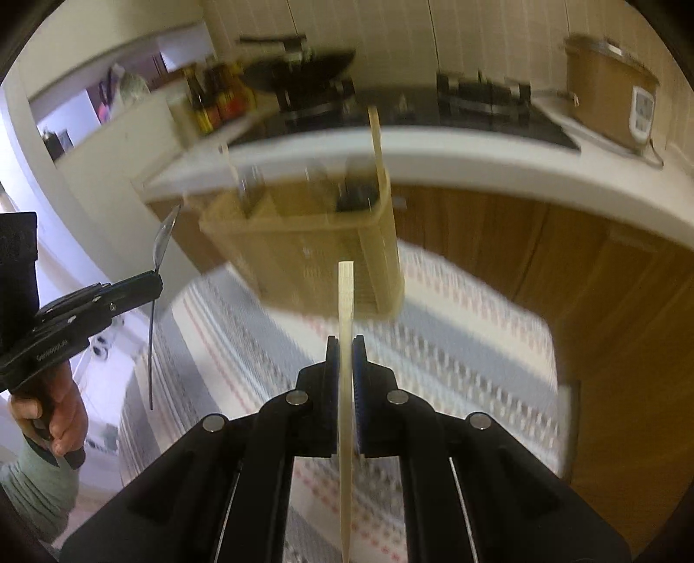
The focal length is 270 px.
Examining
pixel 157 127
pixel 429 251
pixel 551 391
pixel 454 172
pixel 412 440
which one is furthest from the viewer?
pixel 157 127

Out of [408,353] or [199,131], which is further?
[199,131]

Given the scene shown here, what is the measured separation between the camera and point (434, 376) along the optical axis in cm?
24.3

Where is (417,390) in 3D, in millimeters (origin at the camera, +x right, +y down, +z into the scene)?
(71, 106, 238)

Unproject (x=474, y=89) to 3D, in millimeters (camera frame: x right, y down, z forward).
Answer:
(281, -419, 414)

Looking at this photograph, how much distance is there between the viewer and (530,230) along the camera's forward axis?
360 mm

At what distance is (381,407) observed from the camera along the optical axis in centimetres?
7.7

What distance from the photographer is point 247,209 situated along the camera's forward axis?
11.01 inches

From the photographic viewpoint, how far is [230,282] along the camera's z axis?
40.4cm

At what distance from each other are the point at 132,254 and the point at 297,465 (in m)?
0.802

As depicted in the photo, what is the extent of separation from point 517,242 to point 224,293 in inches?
19.66

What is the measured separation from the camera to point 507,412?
19.7 cm

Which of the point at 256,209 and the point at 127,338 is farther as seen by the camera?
the point at 127,338

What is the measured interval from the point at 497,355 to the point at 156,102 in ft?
3.565

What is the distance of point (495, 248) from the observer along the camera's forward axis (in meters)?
0.420

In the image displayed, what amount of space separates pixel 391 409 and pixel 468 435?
0.026 metres

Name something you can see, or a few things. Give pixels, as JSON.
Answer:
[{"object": "pale wooden chopstick", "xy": [346, 390]}]

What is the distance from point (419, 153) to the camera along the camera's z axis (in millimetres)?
320
